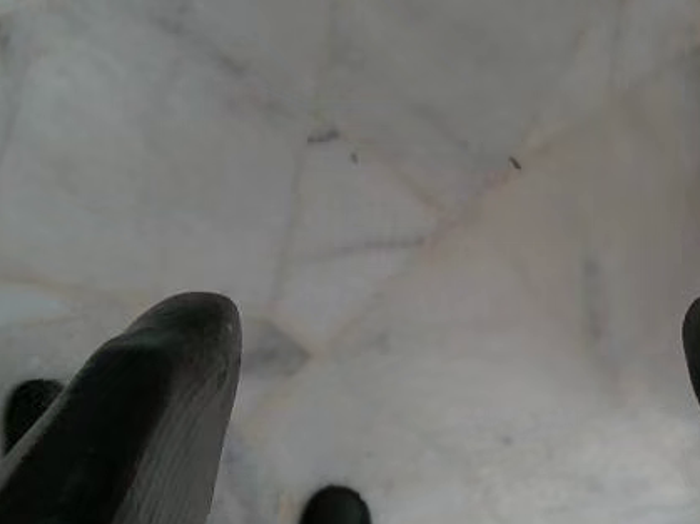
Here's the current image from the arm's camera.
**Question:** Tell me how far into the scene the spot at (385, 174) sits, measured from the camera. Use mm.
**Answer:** 666

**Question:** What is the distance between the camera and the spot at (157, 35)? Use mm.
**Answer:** 671

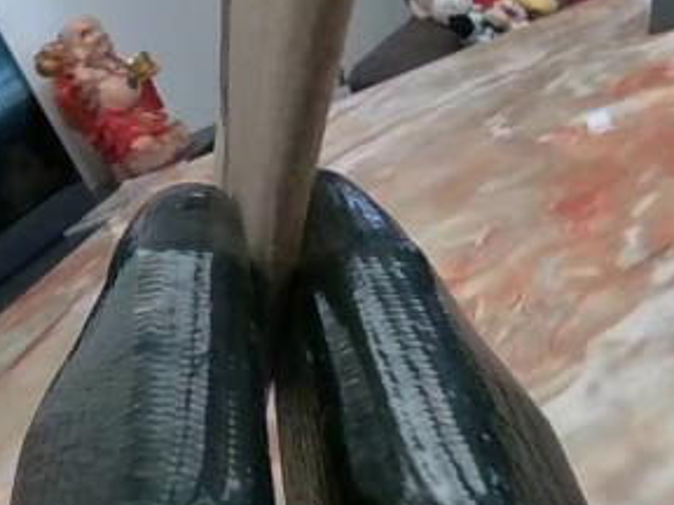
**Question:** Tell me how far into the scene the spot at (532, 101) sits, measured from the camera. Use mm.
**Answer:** 719

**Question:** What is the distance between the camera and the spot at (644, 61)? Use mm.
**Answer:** 682

